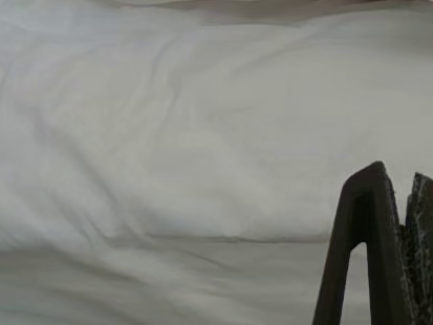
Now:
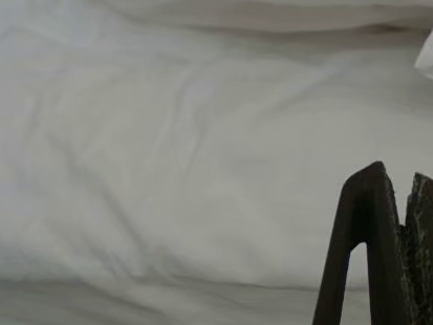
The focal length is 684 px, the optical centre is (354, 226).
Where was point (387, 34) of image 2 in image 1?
[370, 2]
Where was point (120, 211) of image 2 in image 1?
[91, 168]
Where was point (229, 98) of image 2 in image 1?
[206, 58]
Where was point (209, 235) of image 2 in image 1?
[188, 186]
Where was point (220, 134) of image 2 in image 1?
[198, 90]
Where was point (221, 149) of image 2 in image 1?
[199, 103]
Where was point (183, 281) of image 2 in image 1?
[162, 240]
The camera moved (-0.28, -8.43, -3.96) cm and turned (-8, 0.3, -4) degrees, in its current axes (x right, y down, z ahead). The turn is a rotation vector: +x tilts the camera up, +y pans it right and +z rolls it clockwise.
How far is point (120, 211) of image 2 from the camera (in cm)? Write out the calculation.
Same point in image 1: (91, 168)
Lens distortion: small
With the camera's turn undone = (91, 168) rotated by (8, -0.3, 4) degrees = (89, 51)
Parallax in y = 51 − 211 = -160 px
Pixels from centre = 51 − 226 = -175 px
Depth = (focal length × move down − pixels from centre × move ahead) ÷ parallax = (684 × (-8.43) − (-175) × (-3.96)) ÷ (-160) = (-5766.12 − 693) ÷ (-160) = -6459.12 ÷ (-160) = 40.4 cm
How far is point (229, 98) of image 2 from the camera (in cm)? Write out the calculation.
Same point in image 1: (206, 58)
Lens distortion: small
With the camera's turn undone = (206, 58) rotated by (8, -0.3, 4) degrees = (211, -59)
Parallax in y = -59 − 98 = -157 px
Pixels from centre = -59 − 226 = -285 px
Depth = (focal length × move down − pixels from centre × move ahead) ÷ parallax = (684 × (-8.43) − (-285) × (-3.96)) ÷ (-157) = (-5766.12 − 1128.6) ÷ (-157) = -6894.72 ÷ (-157) = 43.9 cm
